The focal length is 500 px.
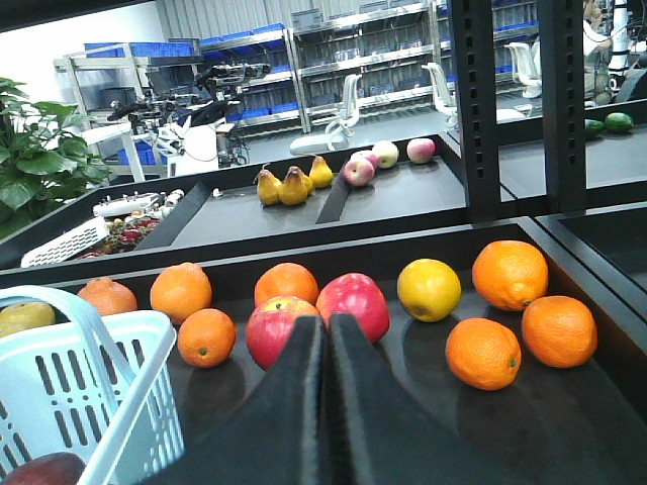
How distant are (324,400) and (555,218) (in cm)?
75.0

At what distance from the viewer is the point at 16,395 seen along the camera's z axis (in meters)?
0.497

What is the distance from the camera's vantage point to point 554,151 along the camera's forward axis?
0.784m

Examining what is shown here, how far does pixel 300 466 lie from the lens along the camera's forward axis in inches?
2.41

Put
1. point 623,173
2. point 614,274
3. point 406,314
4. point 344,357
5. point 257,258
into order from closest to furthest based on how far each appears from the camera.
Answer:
point 344,357, point 614,274, point 406,314, point 257,258, point 623,173

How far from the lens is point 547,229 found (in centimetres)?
73.9

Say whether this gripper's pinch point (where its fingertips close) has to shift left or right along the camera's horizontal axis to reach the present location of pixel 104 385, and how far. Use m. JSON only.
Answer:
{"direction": "left", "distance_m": 0.160}

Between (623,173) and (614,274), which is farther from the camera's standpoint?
(623,173)

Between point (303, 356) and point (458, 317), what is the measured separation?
0.619 metres

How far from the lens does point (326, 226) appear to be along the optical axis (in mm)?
919

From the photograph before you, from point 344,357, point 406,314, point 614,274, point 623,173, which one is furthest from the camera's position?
point 623,173

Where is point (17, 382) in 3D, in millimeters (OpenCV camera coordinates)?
(-303, 153, 497)

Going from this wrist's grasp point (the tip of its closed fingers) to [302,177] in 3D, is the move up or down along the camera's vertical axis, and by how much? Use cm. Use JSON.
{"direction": "up", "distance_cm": 16.6}

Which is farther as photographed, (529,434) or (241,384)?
(241,384)

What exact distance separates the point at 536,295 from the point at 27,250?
4.126 ft

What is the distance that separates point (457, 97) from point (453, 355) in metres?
0.420

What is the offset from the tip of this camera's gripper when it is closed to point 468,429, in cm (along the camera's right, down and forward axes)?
(13.8, 16.5, 36.5)

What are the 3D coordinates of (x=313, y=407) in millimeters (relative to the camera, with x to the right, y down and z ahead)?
(-2, 28, 79)

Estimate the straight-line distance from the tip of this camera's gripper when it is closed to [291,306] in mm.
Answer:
503

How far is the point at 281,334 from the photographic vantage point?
1.930 feet

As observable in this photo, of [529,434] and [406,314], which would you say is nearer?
[529,434]

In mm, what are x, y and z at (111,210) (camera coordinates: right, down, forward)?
(-634, -51, 1499)

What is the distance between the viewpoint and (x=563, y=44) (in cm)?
71.6

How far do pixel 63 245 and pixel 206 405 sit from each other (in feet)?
2.842

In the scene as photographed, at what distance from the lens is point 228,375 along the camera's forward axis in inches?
25.56

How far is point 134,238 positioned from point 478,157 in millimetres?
874

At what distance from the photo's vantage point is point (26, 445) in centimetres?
50.3
